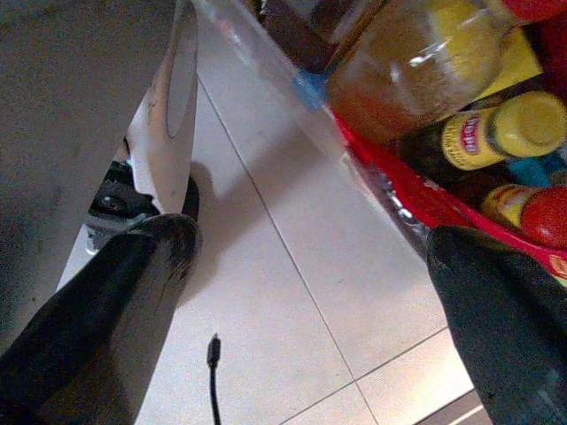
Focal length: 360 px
Q: Determine the distance from the spot at [329, 351] to the tiled floor @ [292, 292].
a. 11.1 cm
b. 5.5 cm
A: a
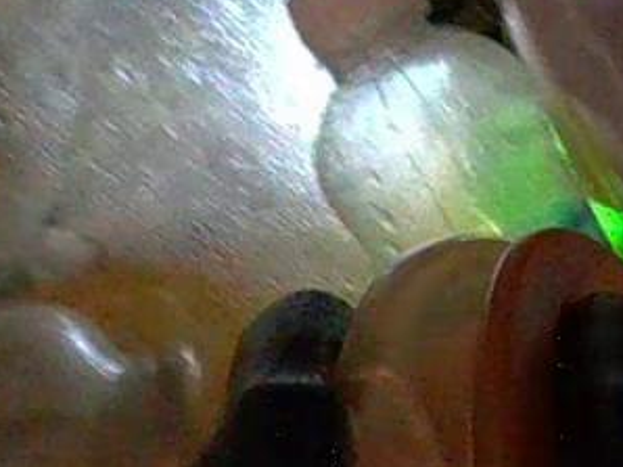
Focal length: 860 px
Q: Determine the distance from the spot at [373, 459] to the spot at [590, 256].
a. 4.4 cm
b. 7.7 cm
c. 2.6 cm
d. 13.2 cm
A: a
